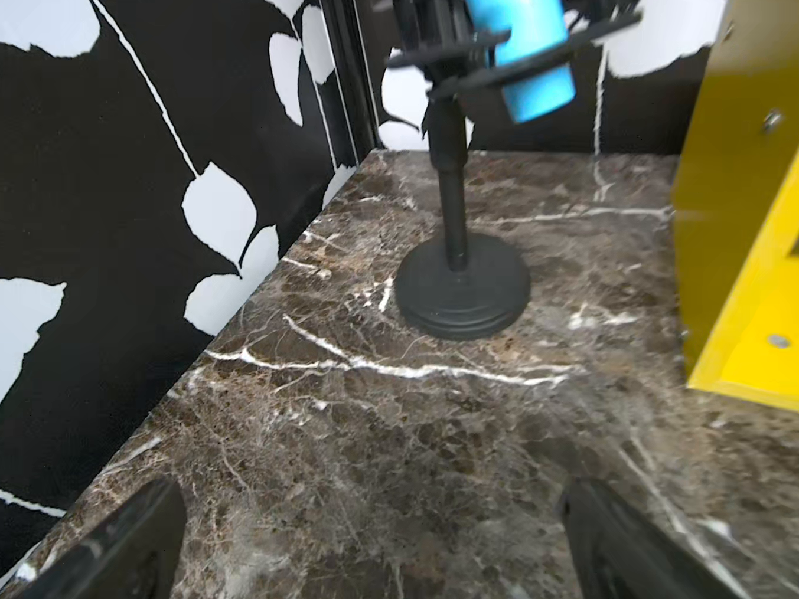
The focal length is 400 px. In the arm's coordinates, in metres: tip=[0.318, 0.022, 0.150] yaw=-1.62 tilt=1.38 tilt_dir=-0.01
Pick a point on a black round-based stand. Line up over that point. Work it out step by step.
Black round-based stand: at (462, 285)
Where the gripper would land: below the image
Error right in the image ~ 0.052 m
Error up in the image ~ 0.192 m
Image right, in the arm's axes = (cos(yaw), sin(yaw)) = (cos(-1.62), sin(-1.62)) = (-0.049, -0.999)
Image up, in the arm's axes = (-sin(yaw), cos(yaw)) = (0.999, -0.049)
Move = error right * image right + error up * image up = 0.052 * (-0.049, -0.999) + 0.192 * (0.999, -0.049) = (0.189, -0.061) m
Target = tip + move = (0.318, 0.022) + (0.189, -0.061) = (0.507, -0.039) m
Distance to move = sqrt(0.189**2 + (-0.061)**2) = 0.199 m
Lined up already (within 0.02 m)? 0.199 >= 0.02, so no
